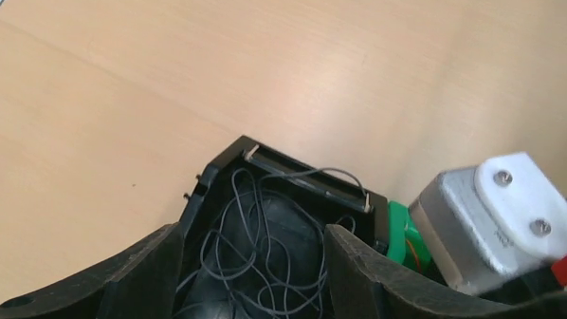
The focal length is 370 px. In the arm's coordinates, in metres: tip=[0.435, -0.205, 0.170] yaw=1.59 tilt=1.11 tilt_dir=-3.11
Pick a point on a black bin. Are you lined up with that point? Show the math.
Black bin: at (216, 170)
Going straight down, the gripper lands at: (264, 252)
Gap right in the picture ≈ -0.026 m
Gap up in the picture ≈ 0.046 m
Picture right, in the arm's axes = (cos(yaw), sin(yaw)) = (cos(1.59), sin(1.59)) = (-0.019, 1.000)
Picture up, in the arm's axes = (-sin(yaw), cos(yaw)) = (-1.000, -0.019)
Move = gap right × picture right + gap up × picture up = -0.026 × (-0.019, 1.000) + 0.046 × (-1.000, -0.019) = (-0.046, -0.027) m
Goal = tip + move = (0.435, -0.205) + (-0.046, -0.027) = (0.389, -0.232) m
Length of the move = √((-0.046)² + (-0.027)²) = 0.053 m
Lined up (within 0.02 m)? 0.053 ≥ 0.02, so no
